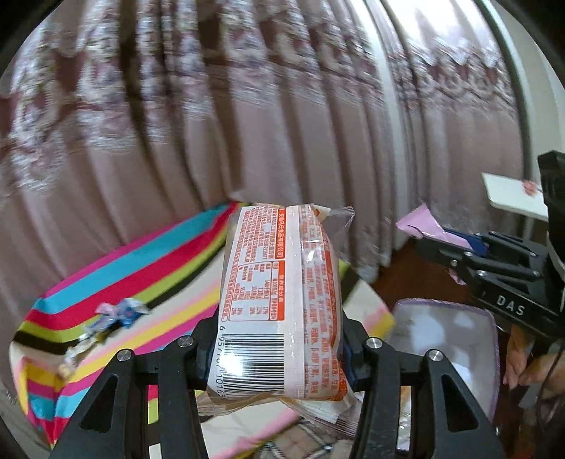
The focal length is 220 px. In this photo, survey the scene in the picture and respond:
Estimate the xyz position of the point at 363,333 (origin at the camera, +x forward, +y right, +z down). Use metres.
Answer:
(0.084, 0.036, 0.040)

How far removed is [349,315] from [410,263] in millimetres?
1211

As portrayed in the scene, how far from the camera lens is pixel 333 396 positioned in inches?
2.58

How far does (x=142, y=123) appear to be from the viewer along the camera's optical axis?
1.520 ft

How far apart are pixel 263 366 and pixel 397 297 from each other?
1.237 metres

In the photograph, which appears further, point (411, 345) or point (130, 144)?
point (130, 144)

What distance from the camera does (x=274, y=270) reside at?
0.094 m

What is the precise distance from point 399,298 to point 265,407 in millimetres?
1081

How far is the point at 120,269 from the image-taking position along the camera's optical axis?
1.771ft

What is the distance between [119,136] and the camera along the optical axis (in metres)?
0.423

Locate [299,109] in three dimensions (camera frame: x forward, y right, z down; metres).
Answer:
(0.674, 0.072, -0.468)

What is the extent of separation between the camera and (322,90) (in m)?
0.683

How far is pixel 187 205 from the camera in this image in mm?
654

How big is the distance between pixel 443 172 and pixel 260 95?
1326 mm

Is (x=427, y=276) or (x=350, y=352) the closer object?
(x=350, y=352)

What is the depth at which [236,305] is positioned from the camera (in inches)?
3.42

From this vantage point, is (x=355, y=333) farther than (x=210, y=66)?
No
